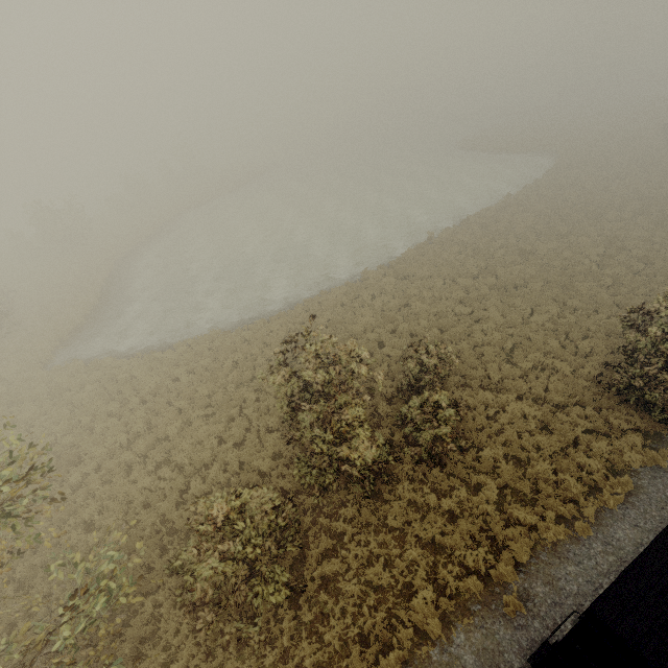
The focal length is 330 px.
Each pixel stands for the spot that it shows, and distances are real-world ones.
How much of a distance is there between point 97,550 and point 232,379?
335 inches

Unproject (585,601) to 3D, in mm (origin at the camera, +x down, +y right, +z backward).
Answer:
(6290, 5898, -7848)

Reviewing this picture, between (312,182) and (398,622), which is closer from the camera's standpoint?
(398,622)

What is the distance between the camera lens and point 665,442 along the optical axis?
35.1ft

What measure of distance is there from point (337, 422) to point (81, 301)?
87.7 feet

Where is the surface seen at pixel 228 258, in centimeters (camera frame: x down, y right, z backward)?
(-700, -980, -3089)

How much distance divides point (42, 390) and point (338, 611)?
1873cm

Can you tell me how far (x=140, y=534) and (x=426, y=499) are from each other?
9317mm

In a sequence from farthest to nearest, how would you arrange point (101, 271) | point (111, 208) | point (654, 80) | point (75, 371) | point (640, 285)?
1. point (654, 80)
2. point (111, 208)
3. point (101, 271)
4. point (75, 371)
5. point (640, 285)

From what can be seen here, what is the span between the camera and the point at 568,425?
11312 mm

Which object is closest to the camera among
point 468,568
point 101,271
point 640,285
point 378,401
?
point 468,568

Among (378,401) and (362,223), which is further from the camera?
(362,223)

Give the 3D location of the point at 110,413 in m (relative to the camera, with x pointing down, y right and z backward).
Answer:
(3.90, -10.93, -16.31)

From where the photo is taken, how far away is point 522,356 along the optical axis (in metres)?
14.7

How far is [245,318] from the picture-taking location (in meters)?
21.5

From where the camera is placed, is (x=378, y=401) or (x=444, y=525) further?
(x=378, y=401)

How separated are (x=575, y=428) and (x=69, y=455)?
1946cm

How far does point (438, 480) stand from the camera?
430 inches

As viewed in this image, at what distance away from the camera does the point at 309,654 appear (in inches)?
322
